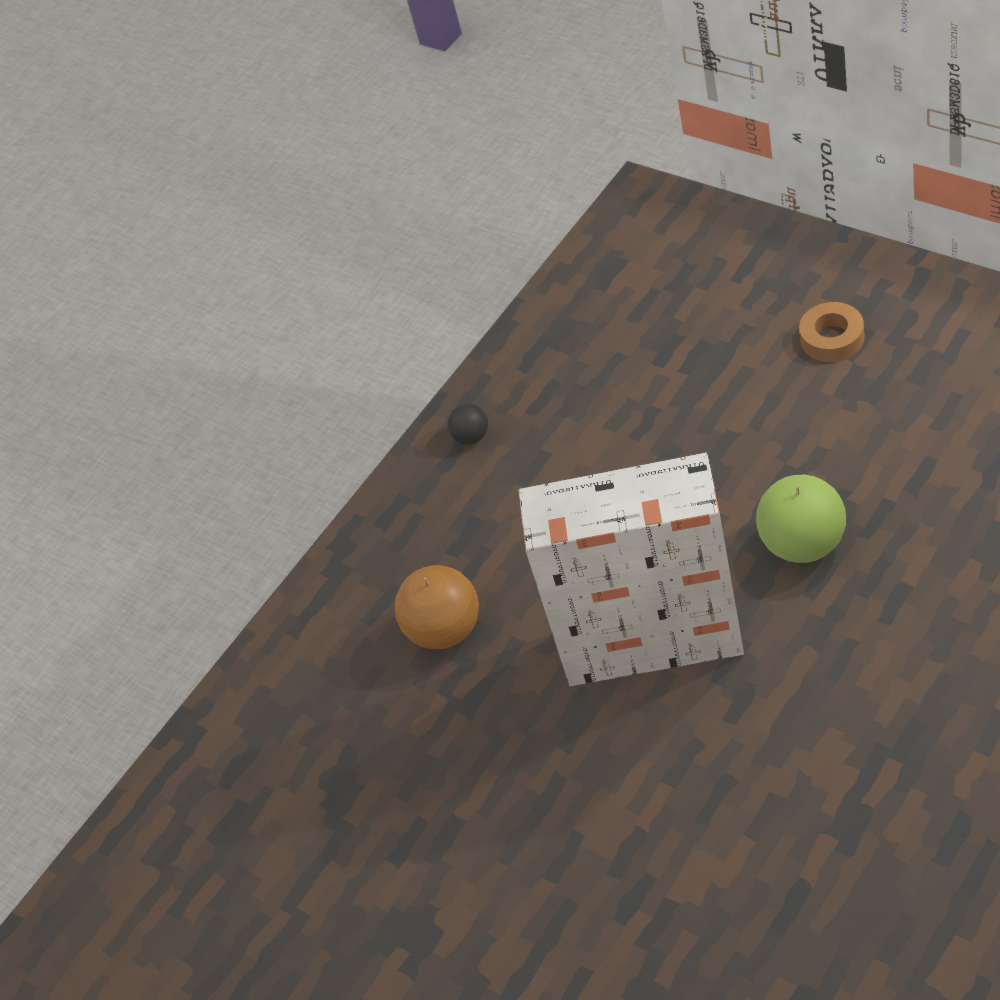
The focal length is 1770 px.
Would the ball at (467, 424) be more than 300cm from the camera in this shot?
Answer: no
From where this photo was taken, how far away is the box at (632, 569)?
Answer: around 142cm
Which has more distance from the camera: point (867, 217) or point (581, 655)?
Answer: point (867, 217)
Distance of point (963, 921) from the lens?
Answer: around 135cm
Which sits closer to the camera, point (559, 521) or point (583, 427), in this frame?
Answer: point (559, 521)
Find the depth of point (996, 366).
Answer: around 167cm
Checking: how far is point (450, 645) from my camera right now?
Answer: around 157cm
